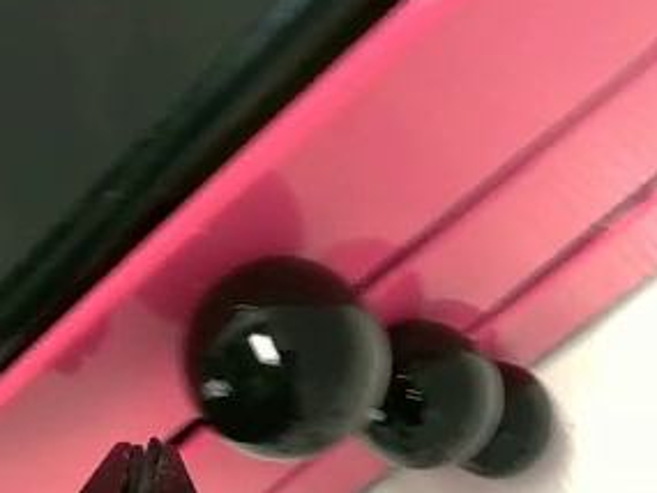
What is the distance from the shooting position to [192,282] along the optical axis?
5.15 inches

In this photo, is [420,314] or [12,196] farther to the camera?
[420,314]

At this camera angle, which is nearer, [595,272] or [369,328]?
[369,328]

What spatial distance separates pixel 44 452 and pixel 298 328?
0.054 m

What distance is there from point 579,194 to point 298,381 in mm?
86

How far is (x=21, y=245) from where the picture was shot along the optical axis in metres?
0.119

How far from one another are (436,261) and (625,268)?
8.5 cm

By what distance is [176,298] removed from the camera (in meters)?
0.132

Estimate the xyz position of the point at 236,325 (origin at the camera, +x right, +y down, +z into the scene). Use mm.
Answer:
(-13, 11, 126)

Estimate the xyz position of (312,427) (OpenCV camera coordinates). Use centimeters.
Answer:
(-0.2, 2.6, 12.9)

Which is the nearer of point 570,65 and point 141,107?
point 141,107

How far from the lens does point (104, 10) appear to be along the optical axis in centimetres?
12.1

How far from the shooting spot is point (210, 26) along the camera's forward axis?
0.113 meters

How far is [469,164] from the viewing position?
0.150 metres

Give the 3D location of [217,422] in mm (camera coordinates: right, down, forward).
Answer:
(-16, 25, 129)

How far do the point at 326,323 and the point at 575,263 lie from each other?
10.6cm

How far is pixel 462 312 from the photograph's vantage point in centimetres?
20.1

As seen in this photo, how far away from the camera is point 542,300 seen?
225mm

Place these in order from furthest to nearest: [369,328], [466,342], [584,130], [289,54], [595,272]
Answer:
[595,272] > [466,342] > [584,130] > [369,328] > [289,54]

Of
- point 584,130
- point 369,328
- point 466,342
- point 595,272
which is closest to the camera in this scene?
point 369,328

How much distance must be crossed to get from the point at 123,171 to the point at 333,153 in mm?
29

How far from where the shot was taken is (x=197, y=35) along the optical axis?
0.114 meters

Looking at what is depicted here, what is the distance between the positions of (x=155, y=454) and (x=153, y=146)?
48 millimetres
